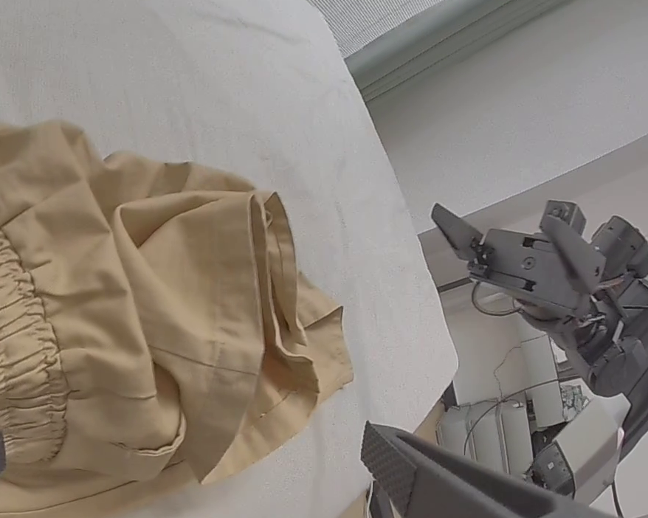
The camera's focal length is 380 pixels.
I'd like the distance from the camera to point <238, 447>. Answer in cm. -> Approx. 23.0 cm.
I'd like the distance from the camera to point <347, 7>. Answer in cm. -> Approx. 155.2 cm.
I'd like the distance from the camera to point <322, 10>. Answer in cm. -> Approx. 152.0 cm.
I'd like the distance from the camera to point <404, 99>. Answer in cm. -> Approx. 209.5 cm.
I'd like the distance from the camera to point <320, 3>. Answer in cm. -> Approx. 147.9 cm.
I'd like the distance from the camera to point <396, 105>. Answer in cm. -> Approx. 211.2 cm.
